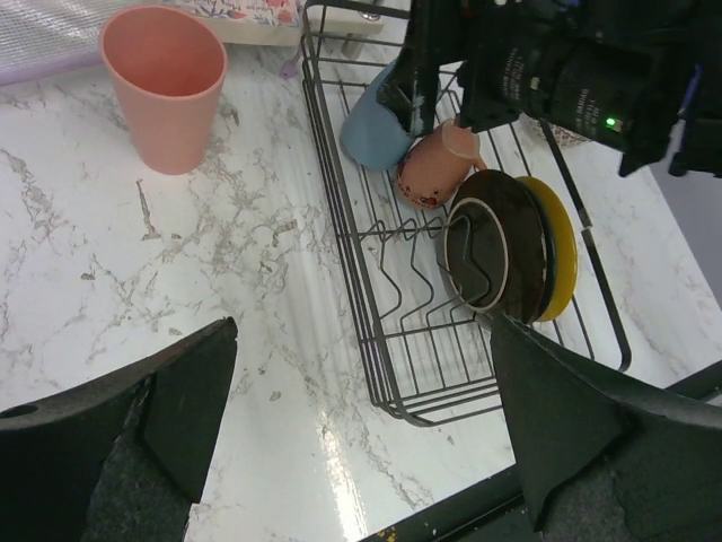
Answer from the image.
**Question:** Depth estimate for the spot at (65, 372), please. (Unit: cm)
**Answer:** 34.3

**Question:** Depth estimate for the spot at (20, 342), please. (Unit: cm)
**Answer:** 33.9

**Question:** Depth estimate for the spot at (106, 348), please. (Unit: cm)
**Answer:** 35.8

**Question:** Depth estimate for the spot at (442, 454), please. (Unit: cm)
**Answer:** 43.3

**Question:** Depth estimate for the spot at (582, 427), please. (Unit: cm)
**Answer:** 8.6

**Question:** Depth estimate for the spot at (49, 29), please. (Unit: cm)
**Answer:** 37.3

